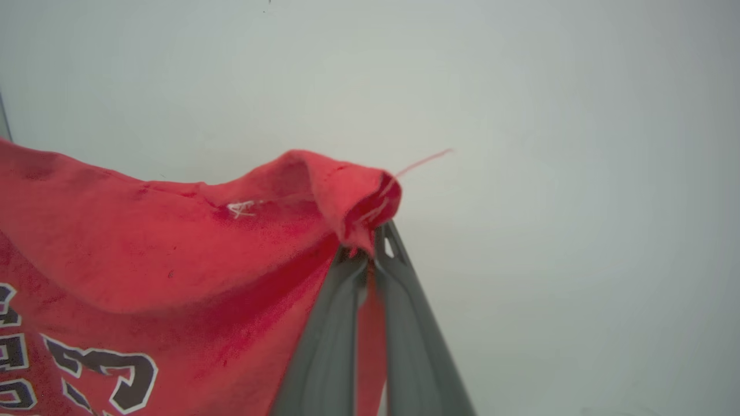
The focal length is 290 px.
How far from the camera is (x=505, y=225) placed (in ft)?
1.102

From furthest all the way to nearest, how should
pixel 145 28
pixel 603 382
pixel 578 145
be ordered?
pixel 145 28
pixel 603 382
pixel 578 145

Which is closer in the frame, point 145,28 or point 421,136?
point 421,136

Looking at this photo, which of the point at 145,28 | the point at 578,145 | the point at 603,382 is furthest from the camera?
the point at 145,28

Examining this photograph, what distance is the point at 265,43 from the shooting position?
0.377 metres

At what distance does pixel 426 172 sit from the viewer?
351 mm

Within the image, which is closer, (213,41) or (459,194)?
(459,194)

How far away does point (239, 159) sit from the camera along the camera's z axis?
1.453 ft

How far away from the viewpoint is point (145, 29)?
434 mm

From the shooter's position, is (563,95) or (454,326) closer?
(563,95)

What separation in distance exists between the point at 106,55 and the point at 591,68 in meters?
0.750

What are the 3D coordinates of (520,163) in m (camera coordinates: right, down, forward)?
(0.169, -0.046, 0.312)

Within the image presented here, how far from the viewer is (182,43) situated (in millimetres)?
419

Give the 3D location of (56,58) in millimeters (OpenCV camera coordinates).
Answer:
(-624, -293, 524)

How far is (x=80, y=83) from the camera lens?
521 mm

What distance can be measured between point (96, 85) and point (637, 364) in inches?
37.82

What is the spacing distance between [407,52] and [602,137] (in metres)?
0.228

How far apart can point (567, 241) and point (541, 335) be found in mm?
137

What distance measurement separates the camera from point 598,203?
0.972ft

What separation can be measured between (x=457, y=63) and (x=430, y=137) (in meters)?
0.091

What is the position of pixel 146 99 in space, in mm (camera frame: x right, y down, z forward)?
(-381, -182, 473)

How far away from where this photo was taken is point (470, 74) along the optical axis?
0.322 metres

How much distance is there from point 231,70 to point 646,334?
0.639 metres
